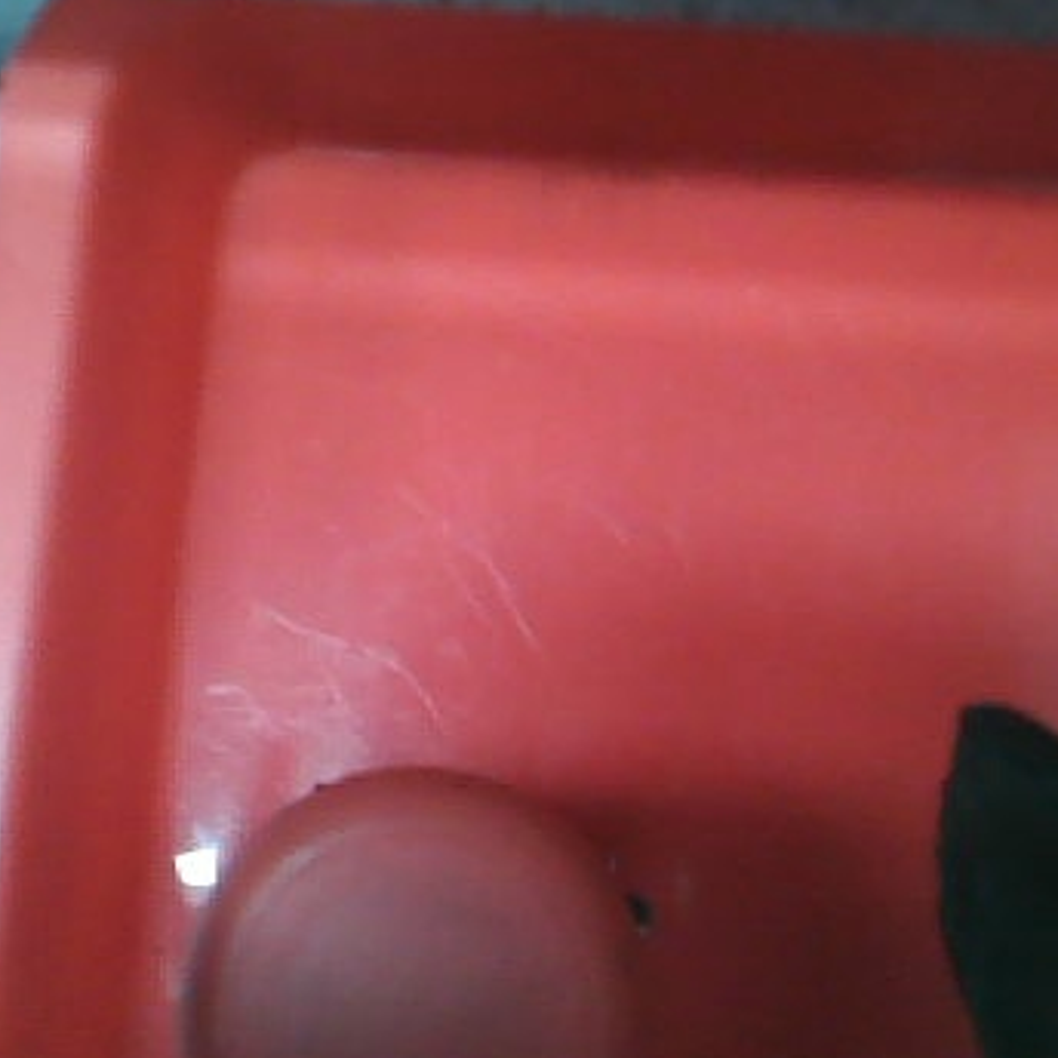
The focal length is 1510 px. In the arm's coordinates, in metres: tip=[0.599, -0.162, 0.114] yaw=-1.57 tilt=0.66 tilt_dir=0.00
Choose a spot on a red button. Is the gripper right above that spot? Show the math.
Red button: pixel (422, 988)
Spot straight below the gripper: (471, 847)
Gap right in the picture ≈ -0.004 m
Gap up in the picture ≈ -0.011 m
Picture right, in the arm's axes = (cos(yaw), sin(yaw)) = (cos(-1.57), sin(-1.57)) = (0.001, -1.000)
Picture up, in the arm's axes = (-sin(yaw), cos(yaw)) = (1.000, 0.001)
Move = gap right × picture right + gap up × picture up = -0.004 × (0.001, -1.000) + (-0.011) × (1.000, 0.001) = (-0.011, 0.004) m
New position = tip + move = (0.599, -0.162) + (-0.011, 0.004) = (0.588, -0.158) m
Distance to move = √((-0.011)² + 0.004²) = 0.012 m
Lined up (within 0.02 m)? 0.012 < 0.02, so yes
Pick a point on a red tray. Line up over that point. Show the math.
Red tray: pixel (751, 496)
Spot straight below the gripper: (471, 847)
Gap right in the picture ≈ 0.040 m
Gap up in the picture ≈ 0.048 m
Picture right, in the arm's axes = (cos(yaw), sin(yaw)) = (cos(-1.57), sin(-1.57)) = (0.001, -1.000)
Picture up, in the arm's axes = (-sin(yaw), cos(yaw)) = (1.000, 0.001)
Move = gap right × picture right + gap up × picture up = 0.040 × (0.001, -1.000) + 0.048 × (1.000, 0.001) = (0.048, -0.040) m
New position = tip + move = (0.599, -0.162) + (0.048, -0.040) = (0.647, -0.202) m
Distance to move = √(0.048² + (-0.040)²) = 0.062 m
Already lined up (within 0.02 m)? 0.062 ≥ 0.02, so no
